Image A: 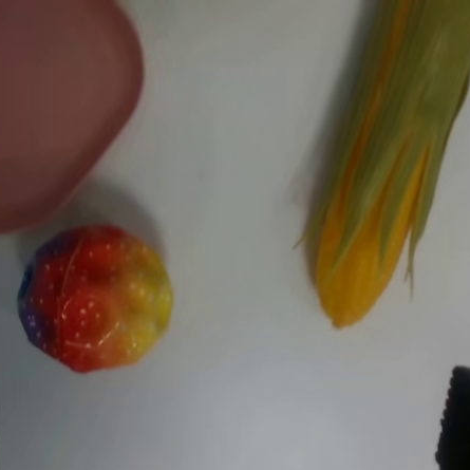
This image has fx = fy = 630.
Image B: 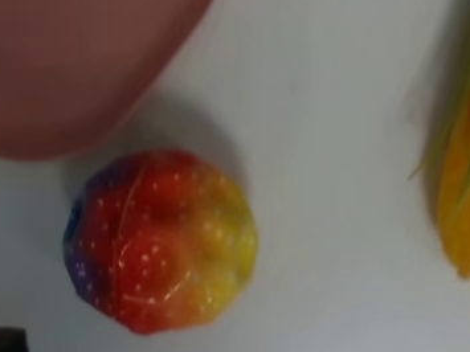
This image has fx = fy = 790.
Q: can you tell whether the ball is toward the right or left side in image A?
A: Left.
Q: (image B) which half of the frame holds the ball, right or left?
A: Left.
